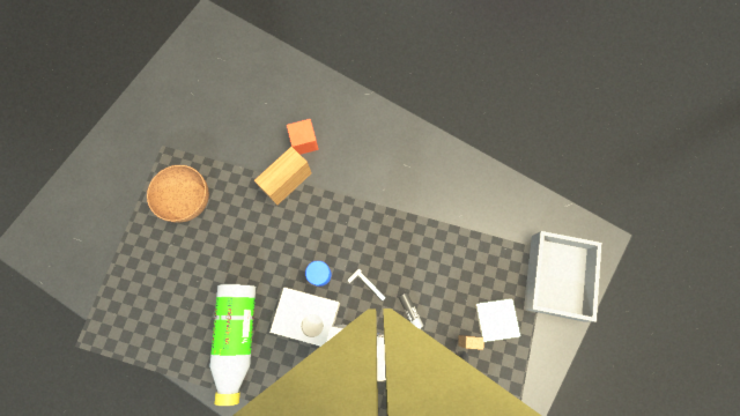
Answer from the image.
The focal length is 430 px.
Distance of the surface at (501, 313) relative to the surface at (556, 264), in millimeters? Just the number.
110
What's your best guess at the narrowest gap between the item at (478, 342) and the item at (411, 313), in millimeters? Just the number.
50
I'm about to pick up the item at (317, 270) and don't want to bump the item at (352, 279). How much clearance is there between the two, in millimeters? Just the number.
23
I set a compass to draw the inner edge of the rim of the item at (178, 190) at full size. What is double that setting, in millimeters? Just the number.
79
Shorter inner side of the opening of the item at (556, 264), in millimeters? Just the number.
73
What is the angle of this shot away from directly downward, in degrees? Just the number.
14
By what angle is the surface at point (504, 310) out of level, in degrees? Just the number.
0
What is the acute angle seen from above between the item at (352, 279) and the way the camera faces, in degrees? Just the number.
44
